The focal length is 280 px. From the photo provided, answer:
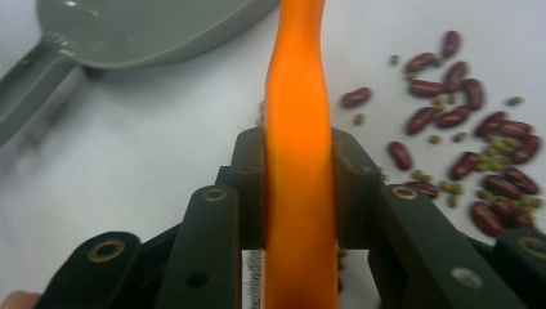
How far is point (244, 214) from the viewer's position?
7.7 centimetres

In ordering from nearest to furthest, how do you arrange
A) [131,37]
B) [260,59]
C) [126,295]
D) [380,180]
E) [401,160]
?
[126,295], [380,180], [401,160], [260,59], [131,37]

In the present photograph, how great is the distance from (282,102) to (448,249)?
53 mm

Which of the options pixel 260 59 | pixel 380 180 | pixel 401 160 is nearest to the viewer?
pixel 380 180

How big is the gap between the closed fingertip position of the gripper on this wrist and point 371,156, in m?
0.053

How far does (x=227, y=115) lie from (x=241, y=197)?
0.344 ft

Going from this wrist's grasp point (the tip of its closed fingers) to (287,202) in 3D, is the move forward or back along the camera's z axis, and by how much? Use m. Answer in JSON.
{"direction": "back", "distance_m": 0.030}

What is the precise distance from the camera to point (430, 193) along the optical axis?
132 mm

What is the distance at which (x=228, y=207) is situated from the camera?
0.221 ft

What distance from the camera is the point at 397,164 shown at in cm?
14.0

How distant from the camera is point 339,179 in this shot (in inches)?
3.21

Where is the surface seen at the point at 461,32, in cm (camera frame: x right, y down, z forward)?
(10.3, -6.6, 15.1)

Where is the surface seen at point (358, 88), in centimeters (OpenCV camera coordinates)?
(4.8, -3.7, 15.7)

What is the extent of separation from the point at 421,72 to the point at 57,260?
24.4cm

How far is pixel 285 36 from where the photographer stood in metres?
0.080

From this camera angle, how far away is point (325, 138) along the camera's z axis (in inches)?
3.34

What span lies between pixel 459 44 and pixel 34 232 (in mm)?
283

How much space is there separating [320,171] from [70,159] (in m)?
0.191

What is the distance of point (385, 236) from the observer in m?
0.071

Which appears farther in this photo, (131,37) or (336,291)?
(131,37)

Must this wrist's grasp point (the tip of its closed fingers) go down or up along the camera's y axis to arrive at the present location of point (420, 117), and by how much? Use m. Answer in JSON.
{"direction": "up", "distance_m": 0.025}

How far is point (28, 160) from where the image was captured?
203 millimetres

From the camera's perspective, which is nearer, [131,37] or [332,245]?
[332,245]

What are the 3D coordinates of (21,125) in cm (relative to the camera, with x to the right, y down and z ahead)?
(-16.2, -1.9, 17.9)

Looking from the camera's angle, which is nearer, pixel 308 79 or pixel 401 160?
pixel 308 79

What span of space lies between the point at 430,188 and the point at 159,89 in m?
0.175

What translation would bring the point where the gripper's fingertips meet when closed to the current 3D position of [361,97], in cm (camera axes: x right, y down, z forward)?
(4.0, -3.8, 4.0)
